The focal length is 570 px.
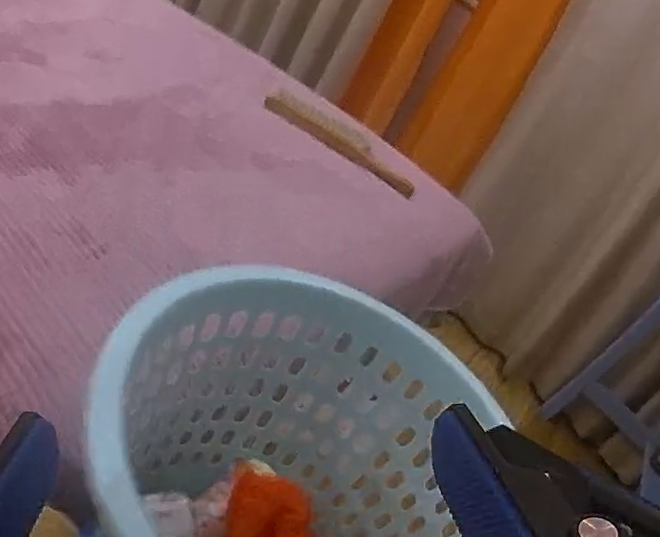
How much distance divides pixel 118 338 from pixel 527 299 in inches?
65.00

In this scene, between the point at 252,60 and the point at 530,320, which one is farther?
the point at 530,320

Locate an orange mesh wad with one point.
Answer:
(271,527)

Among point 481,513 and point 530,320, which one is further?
point 530,320

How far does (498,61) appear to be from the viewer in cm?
160.5

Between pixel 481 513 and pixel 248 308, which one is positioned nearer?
pixel 481 513

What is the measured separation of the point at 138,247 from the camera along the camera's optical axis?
0.59 meters

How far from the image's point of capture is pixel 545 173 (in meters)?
1.60

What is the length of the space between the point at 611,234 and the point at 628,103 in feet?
1.23

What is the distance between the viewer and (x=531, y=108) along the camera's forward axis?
157.5 cm

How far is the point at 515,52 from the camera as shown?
5.166 feet

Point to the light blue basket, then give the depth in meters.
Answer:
[118,387], 0.234 meters

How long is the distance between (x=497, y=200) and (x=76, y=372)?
1.49 m

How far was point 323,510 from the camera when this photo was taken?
450 mm

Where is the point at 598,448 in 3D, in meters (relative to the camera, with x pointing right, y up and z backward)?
(0.916, -0.589, -1.704)

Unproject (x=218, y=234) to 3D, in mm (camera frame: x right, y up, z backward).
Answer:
(-134, 42, -683)

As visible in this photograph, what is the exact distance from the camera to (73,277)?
50.8 centimetres

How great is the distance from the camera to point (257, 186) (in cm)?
82.4

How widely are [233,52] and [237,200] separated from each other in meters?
0.73
